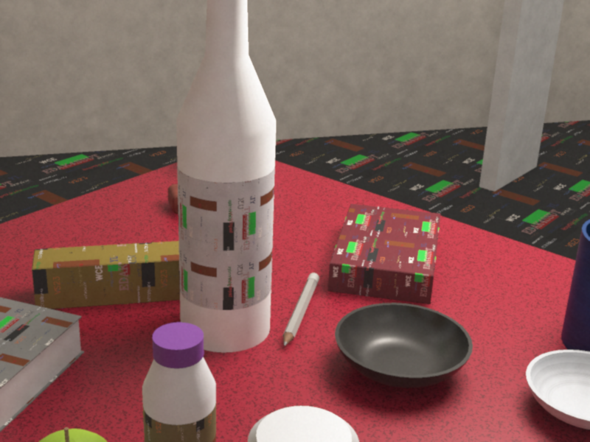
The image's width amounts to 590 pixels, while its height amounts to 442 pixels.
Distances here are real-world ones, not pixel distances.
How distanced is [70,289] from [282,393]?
0.722 ft

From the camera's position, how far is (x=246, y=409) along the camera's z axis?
64.3 cm

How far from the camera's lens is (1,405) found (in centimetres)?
60.9

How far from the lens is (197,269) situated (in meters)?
0.685

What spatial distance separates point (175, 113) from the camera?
3208 millimetres

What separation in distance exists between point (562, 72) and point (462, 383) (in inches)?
125.04

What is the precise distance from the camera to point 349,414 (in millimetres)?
643

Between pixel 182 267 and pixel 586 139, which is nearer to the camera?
pixel 182 267

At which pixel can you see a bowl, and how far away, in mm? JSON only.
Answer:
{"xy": [403, 344], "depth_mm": 724}

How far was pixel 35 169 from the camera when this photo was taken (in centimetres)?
299.6

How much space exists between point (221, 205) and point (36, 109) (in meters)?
2.578

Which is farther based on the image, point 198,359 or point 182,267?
point 182,267

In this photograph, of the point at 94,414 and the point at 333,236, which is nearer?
the point at 94,414

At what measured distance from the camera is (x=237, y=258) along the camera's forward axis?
2.220ft

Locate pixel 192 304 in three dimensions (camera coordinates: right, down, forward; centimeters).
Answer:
(-8.3, 6.8, 70.2)

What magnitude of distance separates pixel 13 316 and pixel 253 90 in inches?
10.24

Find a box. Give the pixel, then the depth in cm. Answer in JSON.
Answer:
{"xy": [386, 254], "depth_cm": 81.6}

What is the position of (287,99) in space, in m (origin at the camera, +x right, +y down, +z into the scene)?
(-0.027, -0.462, 3.314)

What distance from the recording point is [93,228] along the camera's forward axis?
912 millimetres
